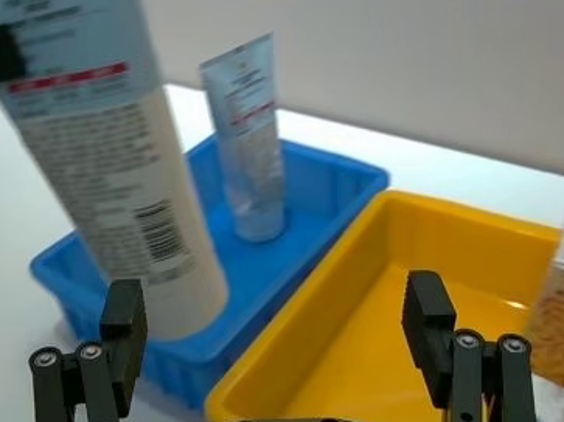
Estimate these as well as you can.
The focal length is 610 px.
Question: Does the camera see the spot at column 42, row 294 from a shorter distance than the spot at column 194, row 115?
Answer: yes

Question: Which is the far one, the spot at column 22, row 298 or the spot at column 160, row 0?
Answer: spot at column 160, row 0

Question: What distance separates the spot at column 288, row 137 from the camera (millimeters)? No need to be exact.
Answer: 704

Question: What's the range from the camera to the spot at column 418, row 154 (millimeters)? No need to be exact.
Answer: 638

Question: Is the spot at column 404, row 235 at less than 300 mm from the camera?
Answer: no

